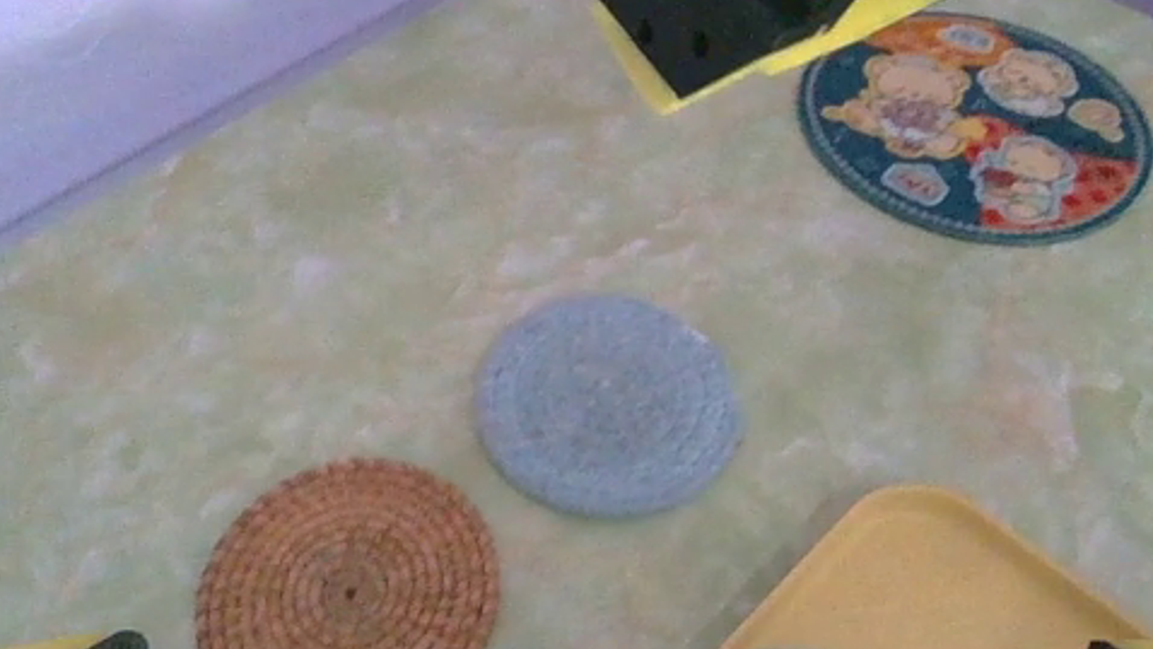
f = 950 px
which nearer the yellow tray vs the cartoon coaster near <970, 126>:
the yellow tray
the grey-blue coaster near <606, 404> width:
0.107m
the brown woven coaster near <348, 597> range from camera:
0.340m
depth at the grey-blue coaster near <606, 404>:
0.389m
